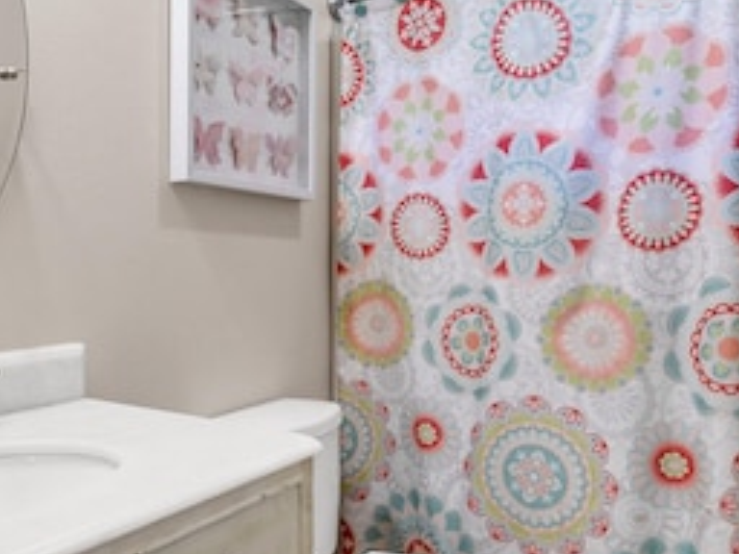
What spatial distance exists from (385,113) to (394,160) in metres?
0.13

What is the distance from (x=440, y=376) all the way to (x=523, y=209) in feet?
1.47

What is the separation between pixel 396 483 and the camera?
6.47 ft

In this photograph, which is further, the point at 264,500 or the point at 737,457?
the point at 737,457

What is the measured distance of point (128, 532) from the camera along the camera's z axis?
0.66m

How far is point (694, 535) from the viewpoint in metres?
1.66

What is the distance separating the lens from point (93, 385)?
4.30 ft

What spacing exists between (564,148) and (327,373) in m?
0.81

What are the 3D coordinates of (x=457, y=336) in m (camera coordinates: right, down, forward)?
(0.20, 0.15, 1.91)

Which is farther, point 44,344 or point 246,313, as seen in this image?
point 246,313

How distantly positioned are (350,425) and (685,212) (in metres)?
0.94

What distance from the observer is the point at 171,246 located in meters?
1.51

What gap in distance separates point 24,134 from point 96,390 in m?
0.46

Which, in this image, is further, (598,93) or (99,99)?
(598,93)

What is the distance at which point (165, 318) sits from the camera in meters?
1.48

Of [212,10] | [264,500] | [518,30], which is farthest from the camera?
[518,30]

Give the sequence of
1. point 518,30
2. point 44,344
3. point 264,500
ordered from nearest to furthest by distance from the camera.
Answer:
point 264,500 < point 44,344 < point 518,30

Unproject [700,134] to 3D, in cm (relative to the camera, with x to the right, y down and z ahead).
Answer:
(66, -28, 171)

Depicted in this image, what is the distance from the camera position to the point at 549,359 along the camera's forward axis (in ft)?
5.93

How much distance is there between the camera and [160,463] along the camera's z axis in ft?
2.77

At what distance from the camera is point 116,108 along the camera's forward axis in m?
1.39

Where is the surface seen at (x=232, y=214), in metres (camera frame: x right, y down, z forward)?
(-0.32, -0.13, 1.69)

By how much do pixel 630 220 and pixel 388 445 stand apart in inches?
31.2
